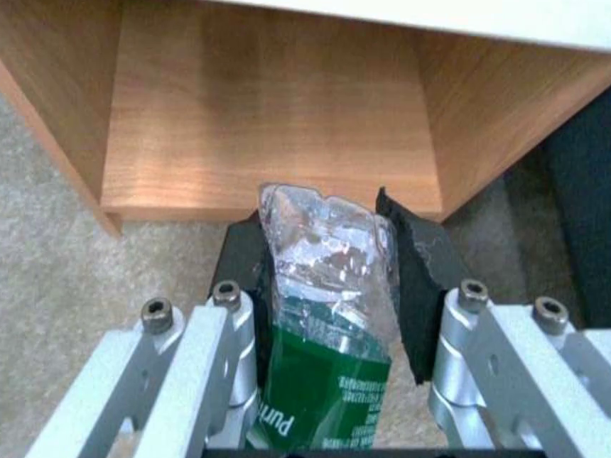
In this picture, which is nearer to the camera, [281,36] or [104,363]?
[104,363]

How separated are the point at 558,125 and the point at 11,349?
54.4 centimetres

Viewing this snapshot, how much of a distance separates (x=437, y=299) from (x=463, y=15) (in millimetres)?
110

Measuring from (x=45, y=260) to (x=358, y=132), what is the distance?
0.380 meters

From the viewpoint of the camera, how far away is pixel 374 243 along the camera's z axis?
114 millimetres

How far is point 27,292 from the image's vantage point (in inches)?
14.74

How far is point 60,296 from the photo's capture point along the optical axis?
0.378 meters

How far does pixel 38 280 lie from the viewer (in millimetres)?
379

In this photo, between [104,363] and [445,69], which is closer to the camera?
[104,363]

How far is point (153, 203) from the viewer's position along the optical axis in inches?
13.71

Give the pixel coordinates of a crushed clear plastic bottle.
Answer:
[322, 309]

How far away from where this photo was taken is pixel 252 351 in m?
0.091

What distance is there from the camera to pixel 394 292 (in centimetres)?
11.4

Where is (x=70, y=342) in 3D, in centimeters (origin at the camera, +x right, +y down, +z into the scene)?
(-25.5, 9.3, 36.8)

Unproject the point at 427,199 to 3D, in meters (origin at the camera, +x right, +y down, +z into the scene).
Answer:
(0.146, -0.026, 0.416)

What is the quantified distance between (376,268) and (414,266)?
0.47 inches

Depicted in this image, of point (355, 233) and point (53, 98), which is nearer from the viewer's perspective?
point (355, 233)

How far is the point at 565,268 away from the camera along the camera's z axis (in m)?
0.520
